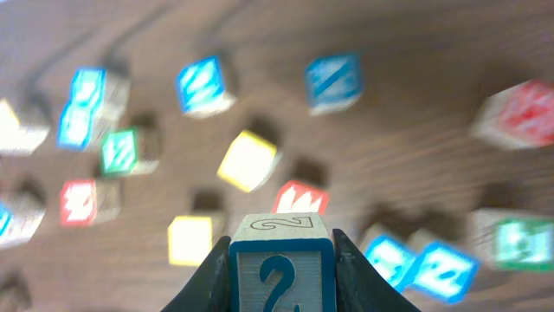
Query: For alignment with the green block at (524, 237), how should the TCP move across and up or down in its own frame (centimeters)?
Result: To center the green block at (524, 237) on the tool axis, the gripper moves 15.0 cm right and 4.4 cm down.
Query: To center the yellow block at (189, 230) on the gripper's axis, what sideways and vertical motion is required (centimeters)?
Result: The gripper should go 6.4 cm left and 6.7 cm down.
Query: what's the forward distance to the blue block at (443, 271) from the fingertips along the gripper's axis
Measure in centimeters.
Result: Approx. 5.8 cm.
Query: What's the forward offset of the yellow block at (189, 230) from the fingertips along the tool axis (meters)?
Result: About 0.094 m.
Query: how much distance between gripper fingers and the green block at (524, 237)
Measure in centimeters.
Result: Something like 16.8 cm.
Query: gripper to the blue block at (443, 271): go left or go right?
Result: My answer: right.
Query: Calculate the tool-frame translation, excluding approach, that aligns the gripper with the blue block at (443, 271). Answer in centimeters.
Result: To center the blue block at (443, 271) on the tool axis, the gripper moves 10.6 cm right and 6.8 cm down.
